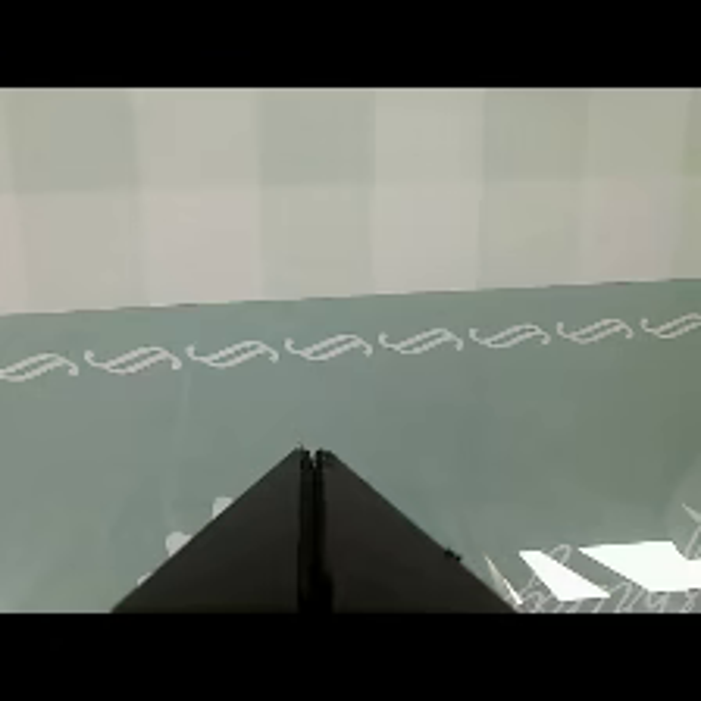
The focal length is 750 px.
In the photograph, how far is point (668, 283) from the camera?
0.968 feet

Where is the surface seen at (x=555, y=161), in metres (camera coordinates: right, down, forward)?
(0.083, -0.073, 0.274)

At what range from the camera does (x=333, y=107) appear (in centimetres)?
25.5

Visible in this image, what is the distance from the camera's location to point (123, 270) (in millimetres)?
258

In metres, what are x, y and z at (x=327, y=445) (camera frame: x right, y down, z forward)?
(0.000, 0.032, 0.288)

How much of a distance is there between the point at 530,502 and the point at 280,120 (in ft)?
0.593

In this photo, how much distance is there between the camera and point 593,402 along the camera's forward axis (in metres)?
0.303

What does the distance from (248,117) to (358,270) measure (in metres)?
0.065

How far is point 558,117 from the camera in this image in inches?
10.61

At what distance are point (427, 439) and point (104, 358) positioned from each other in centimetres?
12.5

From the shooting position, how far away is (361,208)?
10.47 inches

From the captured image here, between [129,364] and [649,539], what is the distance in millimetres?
231

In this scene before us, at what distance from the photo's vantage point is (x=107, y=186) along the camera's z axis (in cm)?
25.0

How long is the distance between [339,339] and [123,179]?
93mm

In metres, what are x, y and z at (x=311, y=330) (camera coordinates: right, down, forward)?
(-0.006, -0.012, 0.275)

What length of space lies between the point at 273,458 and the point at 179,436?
0.119 ft

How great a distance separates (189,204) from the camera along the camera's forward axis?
0.256m

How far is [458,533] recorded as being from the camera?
0.308 m
